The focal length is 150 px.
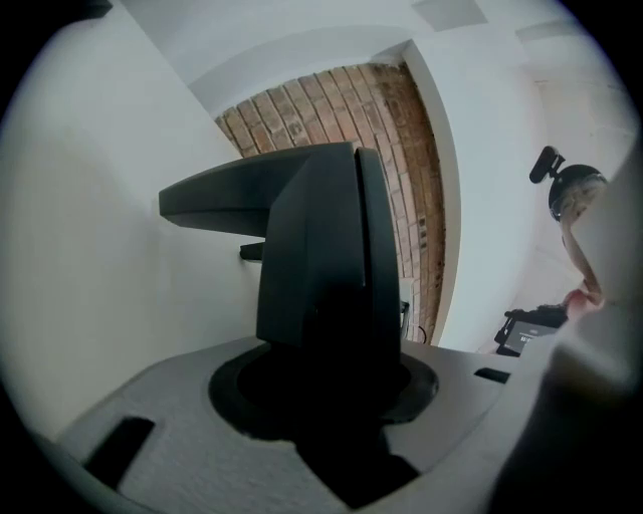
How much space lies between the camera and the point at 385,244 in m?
0.071

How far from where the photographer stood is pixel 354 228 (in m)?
0.072

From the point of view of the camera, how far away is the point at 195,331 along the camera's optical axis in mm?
100

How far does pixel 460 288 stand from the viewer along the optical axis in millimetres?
707

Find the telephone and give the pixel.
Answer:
(527,330)

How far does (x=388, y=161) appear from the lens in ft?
1.718

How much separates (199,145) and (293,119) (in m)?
0.450

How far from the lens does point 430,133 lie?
47.3cm

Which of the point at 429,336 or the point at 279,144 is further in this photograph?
the point at 429,336

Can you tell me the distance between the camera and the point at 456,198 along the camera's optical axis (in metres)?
0.490

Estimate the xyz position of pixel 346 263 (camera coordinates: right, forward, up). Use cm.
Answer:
(1.1, 7.0, -0.4)

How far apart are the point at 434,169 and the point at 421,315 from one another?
3.286 feet

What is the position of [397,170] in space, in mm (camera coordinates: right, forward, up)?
(314, 542, 351)

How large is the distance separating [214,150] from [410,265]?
2.949 feet

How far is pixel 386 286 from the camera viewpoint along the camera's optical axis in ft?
0.216

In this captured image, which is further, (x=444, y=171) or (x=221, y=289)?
(x=444, y=171)

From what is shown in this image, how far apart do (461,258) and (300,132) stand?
3.015 ft

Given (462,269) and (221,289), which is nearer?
(221,289)
